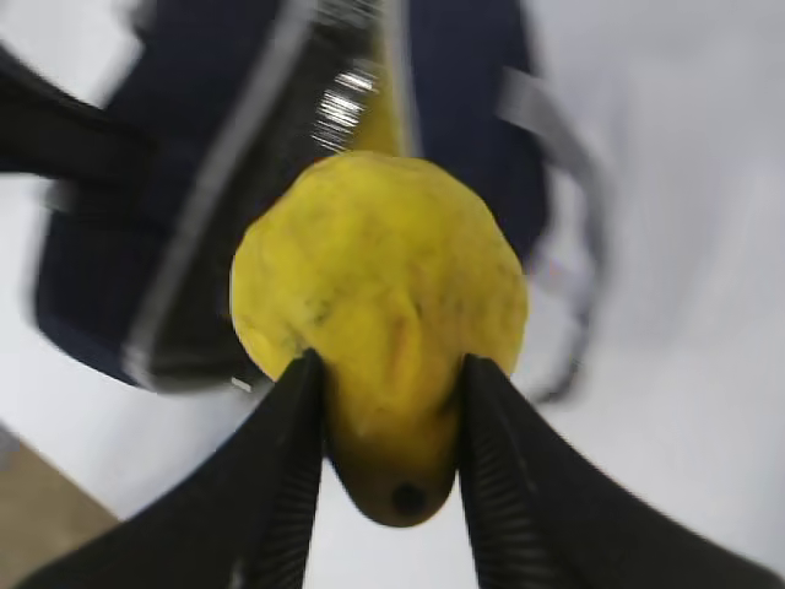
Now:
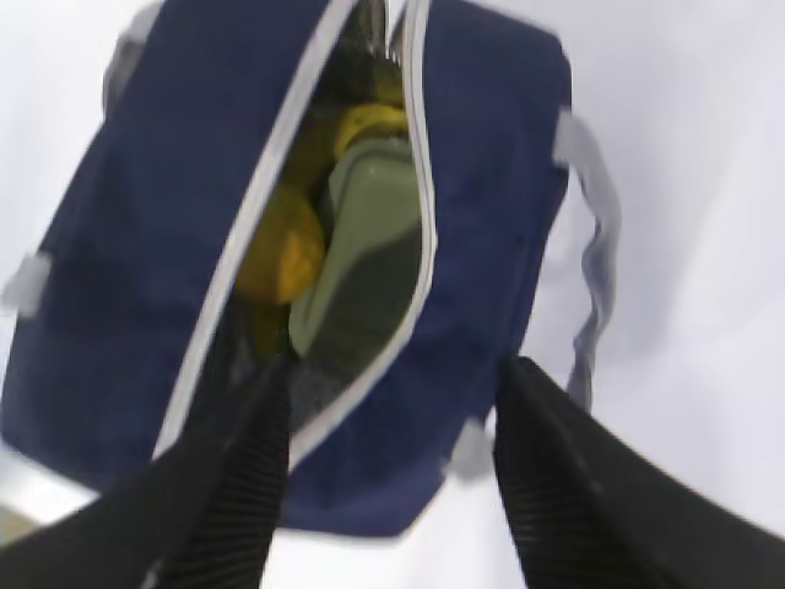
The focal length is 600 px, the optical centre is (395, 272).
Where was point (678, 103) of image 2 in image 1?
out of view
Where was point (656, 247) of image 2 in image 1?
out of view
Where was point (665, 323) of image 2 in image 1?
out of view
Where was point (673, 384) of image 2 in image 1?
out of view
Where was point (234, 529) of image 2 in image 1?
on the gripper
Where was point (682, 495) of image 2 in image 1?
on the gripper
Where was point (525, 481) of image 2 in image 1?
on the gripper
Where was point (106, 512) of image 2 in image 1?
on the gripper
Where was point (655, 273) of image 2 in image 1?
out of view
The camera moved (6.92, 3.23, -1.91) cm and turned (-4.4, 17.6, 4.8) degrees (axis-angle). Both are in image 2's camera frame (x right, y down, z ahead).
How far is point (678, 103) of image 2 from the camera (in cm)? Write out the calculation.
Same point in image 1: out of view, so can't triangulate
Estimated depth ≈ 40.2 cm
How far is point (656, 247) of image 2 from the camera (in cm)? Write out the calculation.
Same point in image 1: out of view, so can't triangulate
Estimated depth ≈ 39.2 cm
